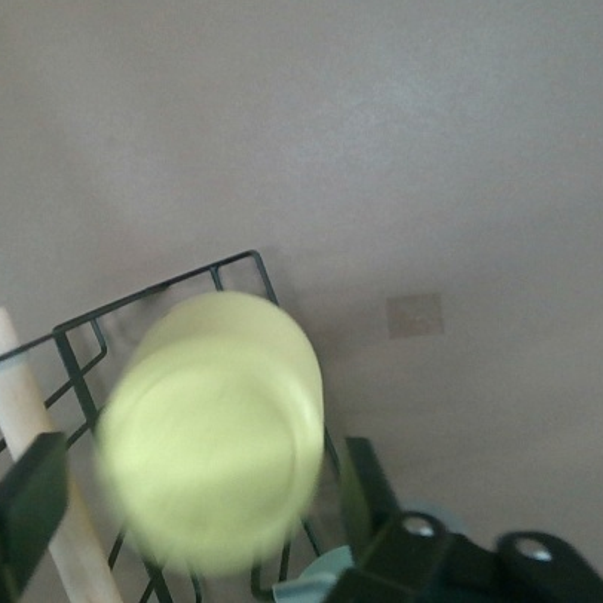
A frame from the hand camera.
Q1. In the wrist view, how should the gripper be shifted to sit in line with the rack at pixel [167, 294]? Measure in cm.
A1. 3.4 left, 1.2 up

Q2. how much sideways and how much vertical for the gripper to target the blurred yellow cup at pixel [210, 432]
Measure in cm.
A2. 0.1 right, 0.9 up

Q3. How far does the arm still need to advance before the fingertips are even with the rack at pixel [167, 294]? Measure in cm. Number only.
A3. 17.8

